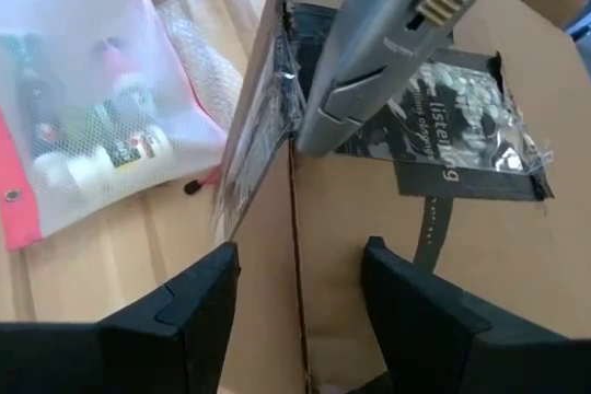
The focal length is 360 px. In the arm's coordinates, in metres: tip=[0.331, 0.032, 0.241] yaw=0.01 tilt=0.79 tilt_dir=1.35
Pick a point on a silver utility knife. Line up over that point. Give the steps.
Silver utility knife: pixel (387, 32)
Spot straight below the gripper: (296, 262)
Offset right in the picture ~ 0.008 m
Offset up in the picture ~ 0.043 m
Picture right, in the arm's axes = (cos(yaw), sin(yaw)) = (cos(0.01), sin(0.01)) = (1.000, 0.010)
Picture up, in the arm's axes = (-sin(yaw), cos(yaw)) = (-0.010, 1.000)
Move = offset right * picture right + offset up * picture up = 0.008 * (1.000, 0.010) + 0.043 * (-0.010, 1.000) = (0.008, 0.043) m
New position = tip + move = (0.331, 0.032) + (0.008, 0.043) = (0.339, 0.075) m
Length of the move = sqrt(0.008**2 + 0.043**2) = 0.044 m
Already lined up (within 0.02 m)? 0.044 >= 0.02, so no
